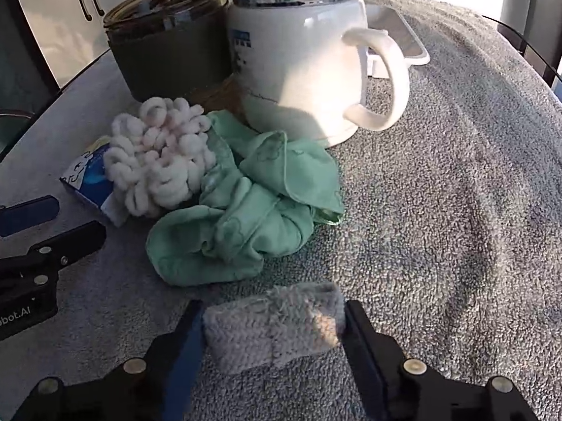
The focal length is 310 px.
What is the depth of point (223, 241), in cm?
12.1
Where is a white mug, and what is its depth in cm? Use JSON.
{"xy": [297, 64], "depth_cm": 15.0}
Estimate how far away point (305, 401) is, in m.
0.12
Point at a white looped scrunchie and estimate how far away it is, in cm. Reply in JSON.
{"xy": [158, 160], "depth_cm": 14.5}
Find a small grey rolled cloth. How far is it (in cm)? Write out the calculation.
Position in the image: (275, 328)
Edges: (207, 347), (344, 307)
Apparent size = sqrt((344 - 207)^2 + (347 - 307)^2) = 143 px
Actual size ≈ 5.0 cm
Depth = focal length * actual size / apparent size = 310 * 5.0 / 143 = 10.8 cm
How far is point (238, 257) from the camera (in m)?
0.12
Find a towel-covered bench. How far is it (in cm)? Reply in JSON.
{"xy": [500, 231], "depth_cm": 14.6}
